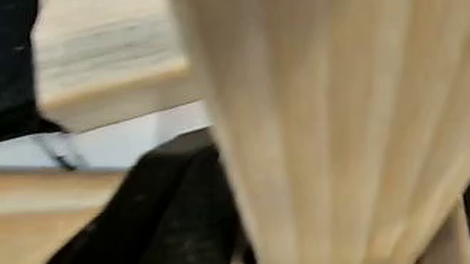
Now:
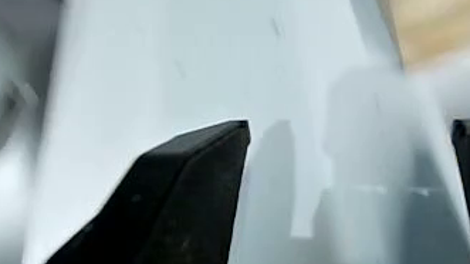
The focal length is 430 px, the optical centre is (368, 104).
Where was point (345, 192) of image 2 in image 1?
out of view
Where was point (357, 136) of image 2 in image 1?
out of view
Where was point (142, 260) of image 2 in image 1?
on the gripper
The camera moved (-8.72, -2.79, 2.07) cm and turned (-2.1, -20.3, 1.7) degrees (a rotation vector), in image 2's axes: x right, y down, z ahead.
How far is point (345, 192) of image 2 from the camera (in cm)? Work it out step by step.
Same point in image 1: out of view, so can't triangulate
Depth by eye ≈ 11.2 cm
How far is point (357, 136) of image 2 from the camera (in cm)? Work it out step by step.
Same point in image 1: out of view, so can't triangulate
Depth by eye ≈ 11.8 cm
